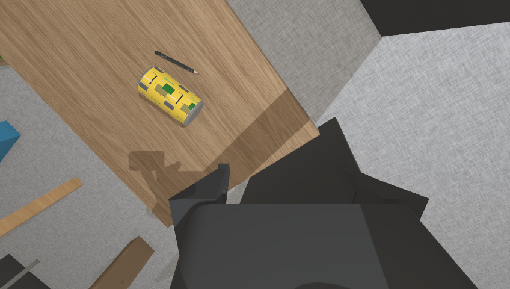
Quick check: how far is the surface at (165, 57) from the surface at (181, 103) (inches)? Approx. 4in
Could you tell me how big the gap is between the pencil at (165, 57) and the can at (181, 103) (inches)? Approx. 1in
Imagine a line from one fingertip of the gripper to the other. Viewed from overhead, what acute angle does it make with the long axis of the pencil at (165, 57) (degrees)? Approx. 24°
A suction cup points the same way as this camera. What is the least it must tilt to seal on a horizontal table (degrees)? Approx. 25°
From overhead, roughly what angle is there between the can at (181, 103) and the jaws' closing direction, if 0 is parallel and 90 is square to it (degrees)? Approx. 35°
